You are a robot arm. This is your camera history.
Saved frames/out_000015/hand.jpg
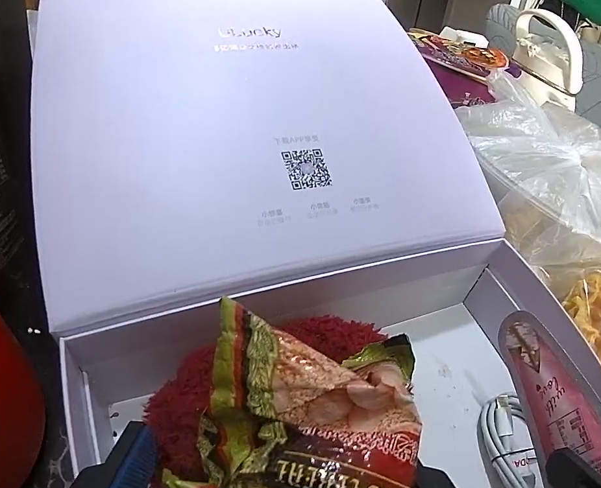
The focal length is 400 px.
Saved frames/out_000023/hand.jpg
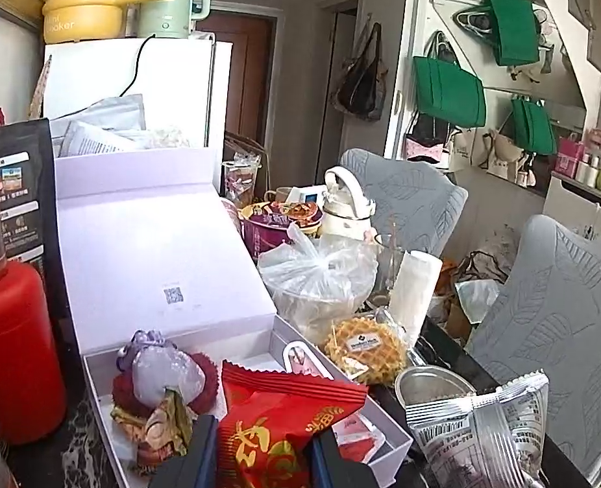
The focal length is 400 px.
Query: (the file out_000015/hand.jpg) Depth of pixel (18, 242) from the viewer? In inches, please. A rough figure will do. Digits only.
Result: 7
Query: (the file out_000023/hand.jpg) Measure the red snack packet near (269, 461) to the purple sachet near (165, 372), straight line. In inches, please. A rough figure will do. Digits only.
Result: 9
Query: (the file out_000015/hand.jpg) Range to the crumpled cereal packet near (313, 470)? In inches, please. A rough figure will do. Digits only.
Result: 3
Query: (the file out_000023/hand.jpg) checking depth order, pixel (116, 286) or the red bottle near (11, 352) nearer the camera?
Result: red bottle near (11, 352)
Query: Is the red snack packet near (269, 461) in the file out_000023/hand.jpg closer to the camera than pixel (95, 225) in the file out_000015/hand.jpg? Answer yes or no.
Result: yes
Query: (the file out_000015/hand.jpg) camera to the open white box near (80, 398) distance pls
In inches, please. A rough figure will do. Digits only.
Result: 5
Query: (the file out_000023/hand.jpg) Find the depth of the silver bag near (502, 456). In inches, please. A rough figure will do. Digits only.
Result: 4
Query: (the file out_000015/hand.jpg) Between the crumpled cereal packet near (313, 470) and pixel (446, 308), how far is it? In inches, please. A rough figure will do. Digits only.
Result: 7
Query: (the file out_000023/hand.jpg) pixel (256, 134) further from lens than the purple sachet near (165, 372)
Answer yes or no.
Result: yes
